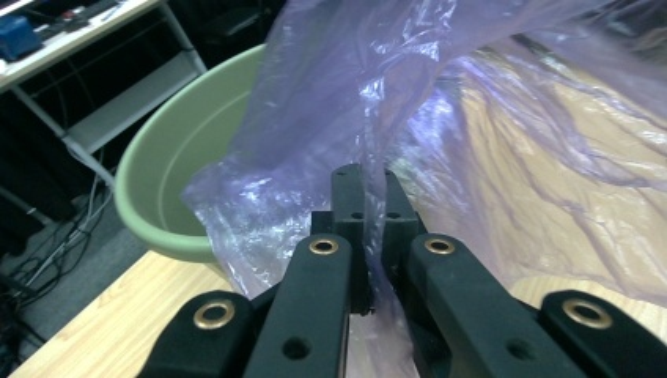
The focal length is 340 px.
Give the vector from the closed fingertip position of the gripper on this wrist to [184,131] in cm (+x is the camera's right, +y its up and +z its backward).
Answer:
(-13.0, 5.4, -16.3)

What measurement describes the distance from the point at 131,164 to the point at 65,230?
1869 mm

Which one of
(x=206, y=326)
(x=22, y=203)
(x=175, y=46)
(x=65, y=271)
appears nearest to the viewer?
(x=206, y=326)

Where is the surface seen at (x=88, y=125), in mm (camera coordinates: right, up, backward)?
(-1161, 304, -1606)

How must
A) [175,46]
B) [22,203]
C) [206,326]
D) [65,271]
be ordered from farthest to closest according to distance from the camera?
[175,46] > [22,203] > [65,271] > [206,326]

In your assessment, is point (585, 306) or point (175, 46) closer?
point (585, 306)

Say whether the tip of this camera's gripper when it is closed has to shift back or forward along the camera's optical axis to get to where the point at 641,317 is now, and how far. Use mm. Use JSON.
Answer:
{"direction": "forward", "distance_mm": 137}

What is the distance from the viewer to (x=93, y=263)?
1.45m

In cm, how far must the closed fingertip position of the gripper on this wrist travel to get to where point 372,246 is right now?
2.9

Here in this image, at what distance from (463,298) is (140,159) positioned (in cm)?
23.5

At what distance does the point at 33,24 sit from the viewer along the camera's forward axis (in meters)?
1.31

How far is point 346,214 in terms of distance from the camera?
0.287 ft

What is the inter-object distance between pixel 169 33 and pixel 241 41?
16.28 inches

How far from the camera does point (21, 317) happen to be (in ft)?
4.40

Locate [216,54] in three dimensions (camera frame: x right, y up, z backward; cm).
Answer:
(-67.7, 77.9, -196.4)

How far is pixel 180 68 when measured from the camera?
6.065 ft

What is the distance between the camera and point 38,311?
4.404 ft

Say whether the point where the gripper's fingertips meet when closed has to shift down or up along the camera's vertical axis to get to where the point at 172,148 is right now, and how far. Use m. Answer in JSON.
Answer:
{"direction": "up", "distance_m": 0.039}

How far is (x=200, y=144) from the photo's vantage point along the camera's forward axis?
0.29m

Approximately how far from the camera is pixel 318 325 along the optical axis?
55mm

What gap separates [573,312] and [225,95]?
0.964 ft

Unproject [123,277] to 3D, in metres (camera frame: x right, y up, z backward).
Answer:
(-0.269, -0.113, -0.434)

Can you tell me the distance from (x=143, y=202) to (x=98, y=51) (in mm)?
1902

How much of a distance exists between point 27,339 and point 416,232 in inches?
67.04

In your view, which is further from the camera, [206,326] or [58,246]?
[58,246]

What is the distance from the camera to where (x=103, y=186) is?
70.52 inches
